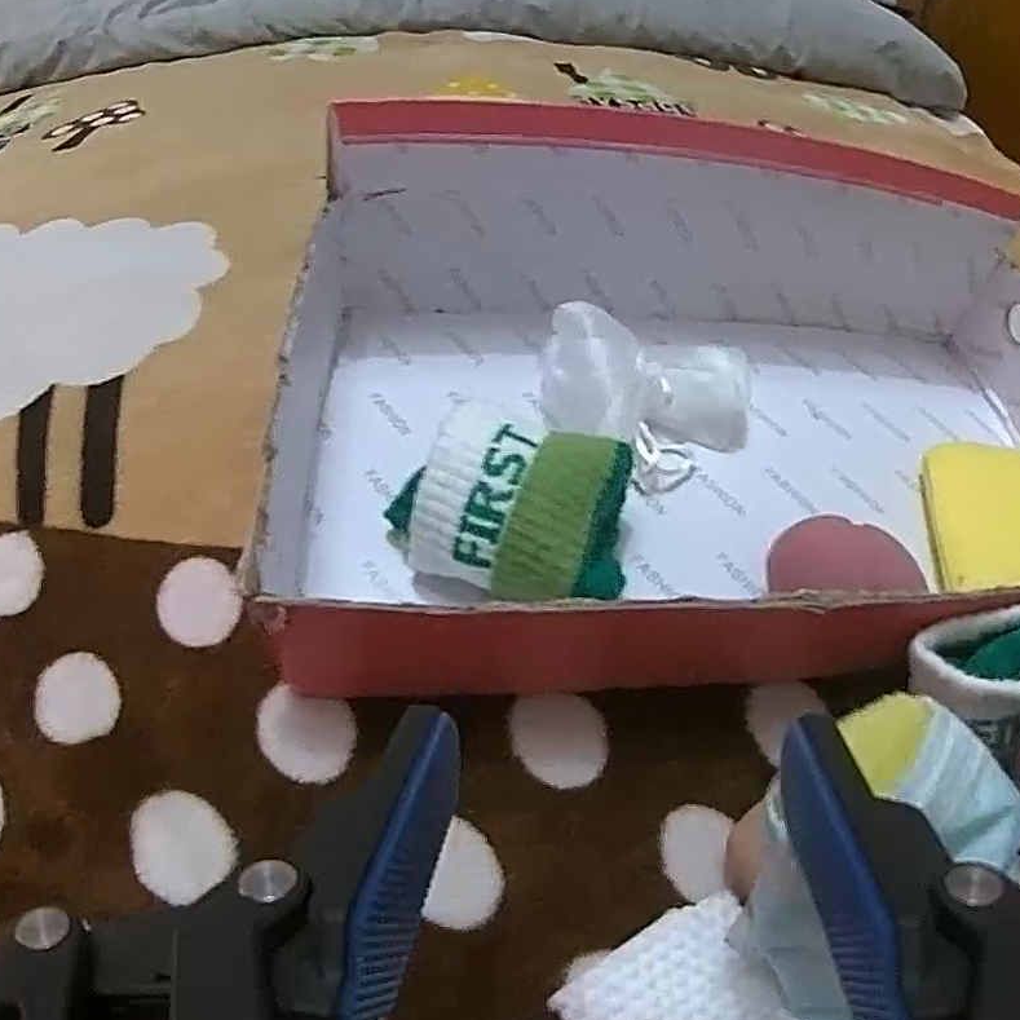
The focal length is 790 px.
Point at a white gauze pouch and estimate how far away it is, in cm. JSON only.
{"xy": [635, 380], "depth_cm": 25.3}
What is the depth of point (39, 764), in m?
0.158
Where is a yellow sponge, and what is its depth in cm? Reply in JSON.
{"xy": [1003, 510], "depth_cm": 25.0}
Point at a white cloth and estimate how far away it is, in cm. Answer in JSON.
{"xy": [687, 988], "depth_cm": 14.6}
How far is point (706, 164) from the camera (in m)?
0.260
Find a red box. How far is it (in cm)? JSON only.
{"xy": [519, 658], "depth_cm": 18.7}
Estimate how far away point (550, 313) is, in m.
0.306
